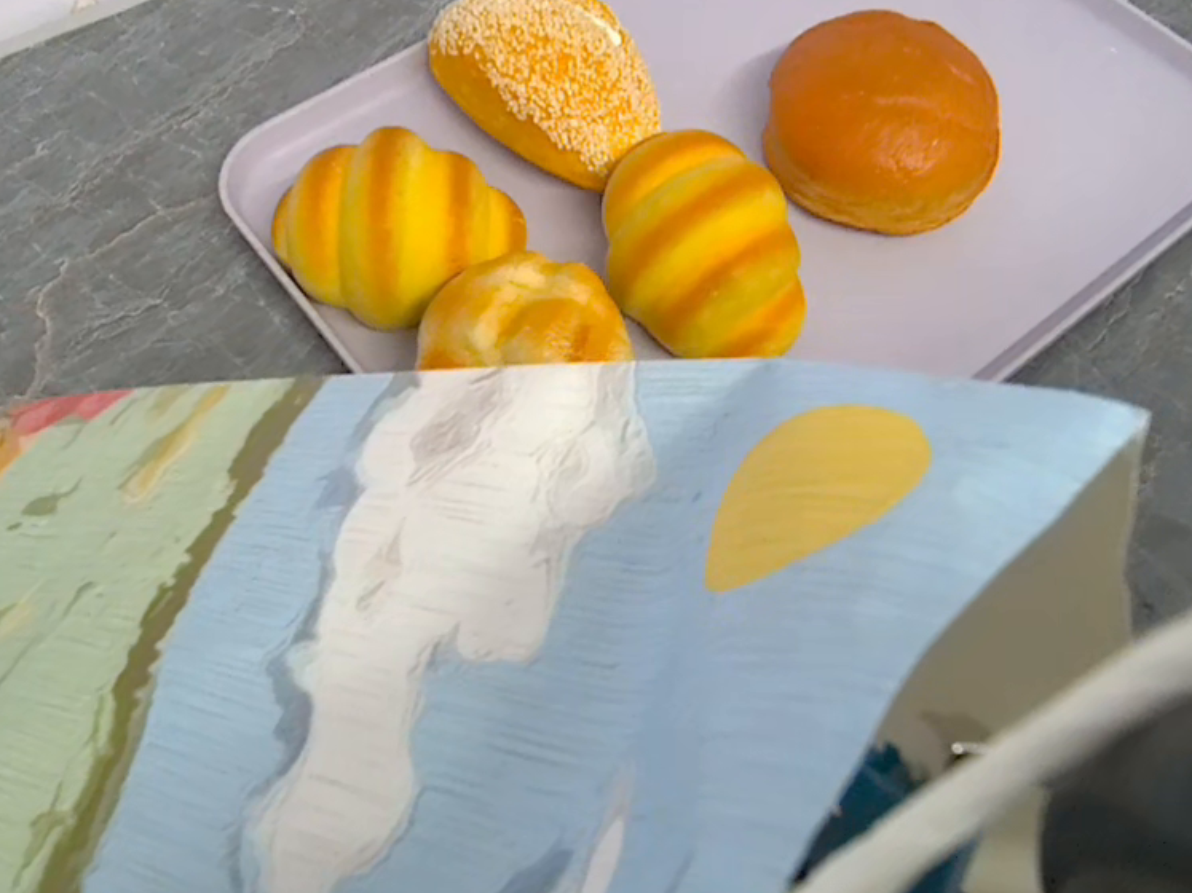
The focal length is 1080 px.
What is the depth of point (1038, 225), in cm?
44.0
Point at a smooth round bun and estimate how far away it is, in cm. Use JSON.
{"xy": [878, 90], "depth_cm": 41.3}
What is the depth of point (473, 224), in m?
0.389
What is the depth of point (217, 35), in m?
0.489
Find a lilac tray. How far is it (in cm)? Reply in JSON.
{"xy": [1133, 129], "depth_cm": 46.8}
